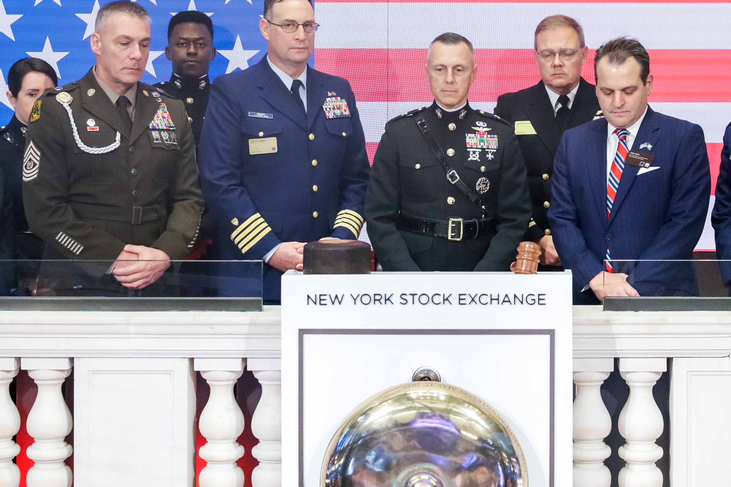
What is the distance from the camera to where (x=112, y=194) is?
11.6 ft

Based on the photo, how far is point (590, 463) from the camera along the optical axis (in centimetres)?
203

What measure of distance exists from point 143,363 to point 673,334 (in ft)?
3.26

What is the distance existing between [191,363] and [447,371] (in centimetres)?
56

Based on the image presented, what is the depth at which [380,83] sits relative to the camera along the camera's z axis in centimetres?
425

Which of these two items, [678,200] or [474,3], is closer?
[678,200]

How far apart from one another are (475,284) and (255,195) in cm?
219

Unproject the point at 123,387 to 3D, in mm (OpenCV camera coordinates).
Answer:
(-455, 272, 2102)

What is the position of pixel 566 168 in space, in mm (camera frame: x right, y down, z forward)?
(625, -234, 3362)

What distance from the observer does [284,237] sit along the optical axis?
3873mm

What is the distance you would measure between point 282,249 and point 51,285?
5.24 feet

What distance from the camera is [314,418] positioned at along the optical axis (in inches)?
71.3

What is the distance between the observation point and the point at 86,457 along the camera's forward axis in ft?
6.93

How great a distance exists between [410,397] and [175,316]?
0.57 meters

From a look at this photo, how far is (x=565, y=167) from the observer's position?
11.0 feet

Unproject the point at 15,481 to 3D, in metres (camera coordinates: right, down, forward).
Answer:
(-0.67, 0.46, 2.16)

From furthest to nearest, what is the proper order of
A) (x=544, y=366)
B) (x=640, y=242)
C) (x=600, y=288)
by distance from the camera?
(x=640, y=242) > (x=600, y=288) > (x=544, y=366)

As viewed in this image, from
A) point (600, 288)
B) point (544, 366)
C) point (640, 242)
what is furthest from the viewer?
point (640, 242)

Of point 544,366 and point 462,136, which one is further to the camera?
point 462,136

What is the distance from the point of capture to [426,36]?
14.0 ft

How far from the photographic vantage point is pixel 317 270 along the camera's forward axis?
1869 mm

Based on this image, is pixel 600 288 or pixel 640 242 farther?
pixel 640 242

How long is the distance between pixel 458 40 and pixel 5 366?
76.5 inches
